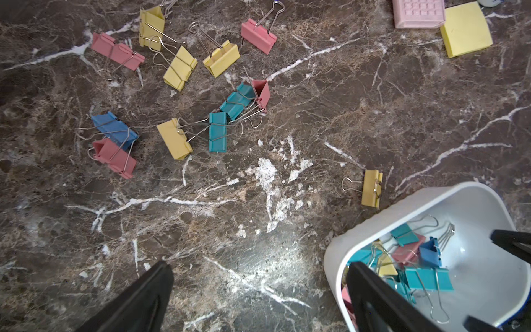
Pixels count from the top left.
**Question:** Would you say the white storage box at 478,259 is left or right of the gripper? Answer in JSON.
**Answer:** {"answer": "right"}

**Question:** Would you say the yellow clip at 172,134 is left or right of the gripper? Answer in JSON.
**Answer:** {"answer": "left"}

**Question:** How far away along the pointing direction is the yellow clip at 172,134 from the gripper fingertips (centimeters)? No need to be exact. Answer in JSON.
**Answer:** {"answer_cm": 18}

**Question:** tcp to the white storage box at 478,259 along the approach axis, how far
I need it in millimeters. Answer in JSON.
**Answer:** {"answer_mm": 126}

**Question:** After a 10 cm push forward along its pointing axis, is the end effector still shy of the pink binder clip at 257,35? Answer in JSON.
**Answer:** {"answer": true}

